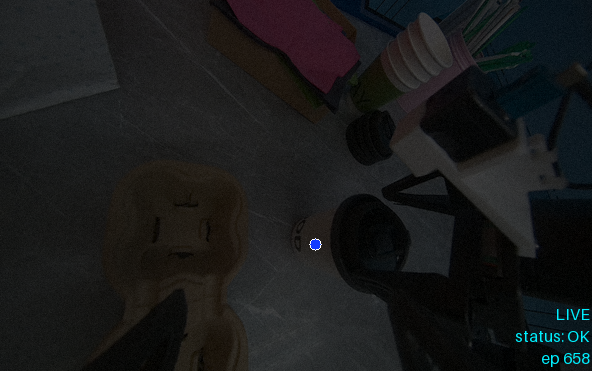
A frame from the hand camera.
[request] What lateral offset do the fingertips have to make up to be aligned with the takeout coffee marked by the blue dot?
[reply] From here, 3.3 cm to the right.
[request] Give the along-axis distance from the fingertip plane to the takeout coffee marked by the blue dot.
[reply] 11.7 cm ahead.
